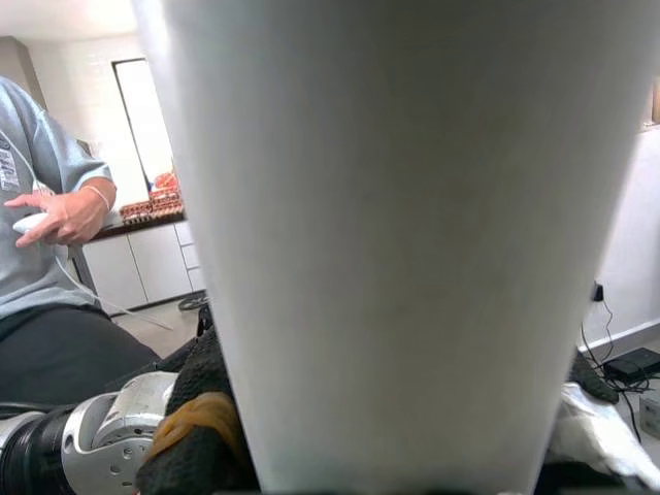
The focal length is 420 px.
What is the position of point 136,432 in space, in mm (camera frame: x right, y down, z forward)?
(-101, 96, 212)

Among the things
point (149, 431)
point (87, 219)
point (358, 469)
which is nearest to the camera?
point (358, 469)

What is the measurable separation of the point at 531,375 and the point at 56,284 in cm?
96.7

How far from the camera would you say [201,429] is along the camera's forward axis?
0.223 ft

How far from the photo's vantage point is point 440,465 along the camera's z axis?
61 millimetres

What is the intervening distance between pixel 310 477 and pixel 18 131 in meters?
1.023

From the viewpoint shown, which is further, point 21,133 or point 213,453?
point 21,133

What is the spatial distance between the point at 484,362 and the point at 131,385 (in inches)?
9.11

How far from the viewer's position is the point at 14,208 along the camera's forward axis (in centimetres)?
78.1

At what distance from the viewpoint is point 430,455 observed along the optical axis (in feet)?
0.197

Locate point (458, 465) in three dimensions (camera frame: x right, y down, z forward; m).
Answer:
(0.019, 0.033, 0.061)

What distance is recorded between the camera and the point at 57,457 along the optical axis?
0.730 ft

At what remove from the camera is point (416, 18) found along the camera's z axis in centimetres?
4.0

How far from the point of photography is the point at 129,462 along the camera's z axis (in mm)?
212

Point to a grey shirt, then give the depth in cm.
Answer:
(29, 274), 79.4 cm

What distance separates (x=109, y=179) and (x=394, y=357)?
0.969 metres

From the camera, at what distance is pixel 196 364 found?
0.077 m

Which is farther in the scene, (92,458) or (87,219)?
(87,219)
